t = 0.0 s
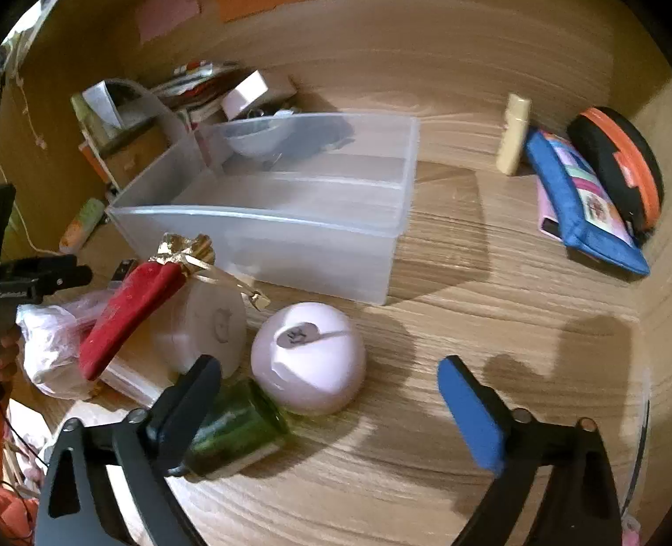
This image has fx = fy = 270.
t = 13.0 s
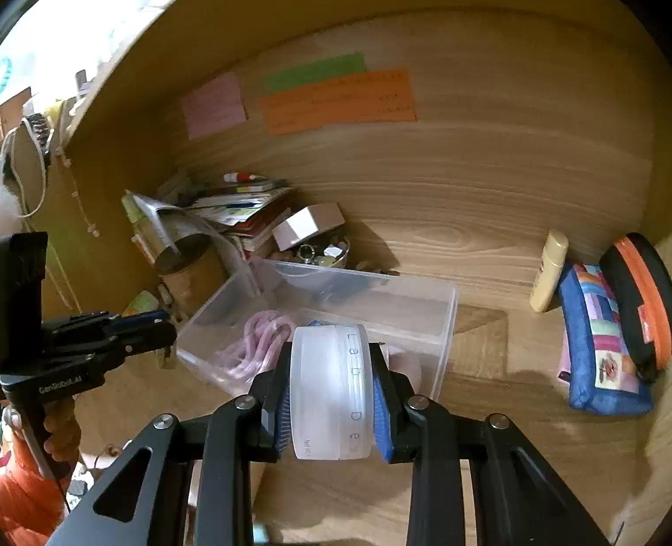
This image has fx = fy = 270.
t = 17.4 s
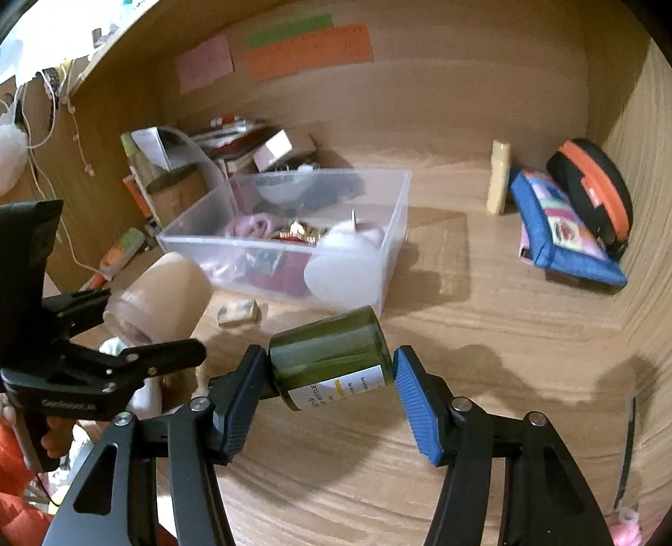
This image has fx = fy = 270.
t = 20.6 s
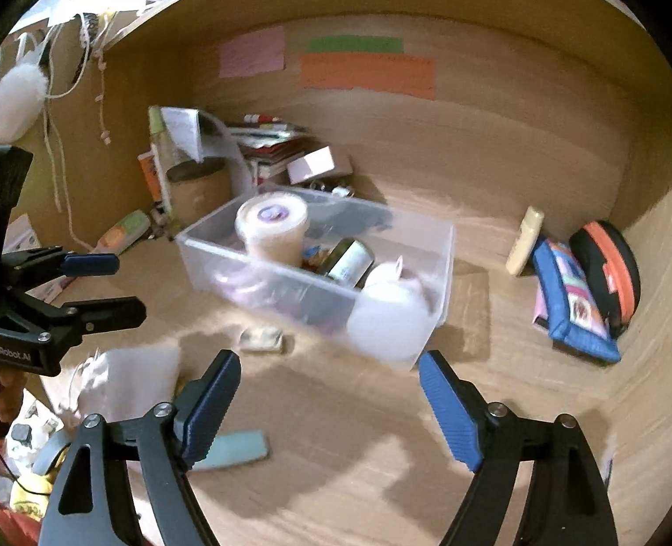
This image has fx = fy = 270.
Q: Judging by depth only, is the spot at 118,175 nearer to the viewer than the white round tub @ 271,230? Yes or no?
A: no
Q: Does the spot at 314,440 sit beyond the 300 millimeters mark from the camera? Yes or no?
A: no
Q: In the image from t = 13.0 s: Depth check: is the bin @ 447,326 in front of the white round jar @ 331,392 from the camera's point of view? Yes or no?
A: no
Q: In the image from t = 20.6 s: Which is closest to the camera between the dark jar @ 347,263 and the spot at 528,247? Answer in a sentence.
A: When the dark jar @ 347,263 and the spot at 528,247 are compared by distance to the camera, the closer is the dark jar @ 347,263.
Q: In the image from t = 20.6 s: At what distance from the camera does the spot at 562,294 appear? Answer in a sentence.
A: The photo places the spot at 562,294 at a depth of 218 millimeters.
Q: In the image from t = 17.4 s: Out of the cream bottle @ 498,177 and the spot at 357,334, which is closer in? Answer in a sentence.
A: Between the cream bottle @ 498,177 and the spot at 357,334, the lens is nearest to the spot at 357,334.
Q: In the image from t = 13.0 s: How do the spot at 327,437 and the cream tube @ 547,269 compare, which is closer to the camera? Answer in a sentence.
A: Of the spot at 327,437 and the cream tube @ 547,269, the lower depth value goes to the spot at 327,437.
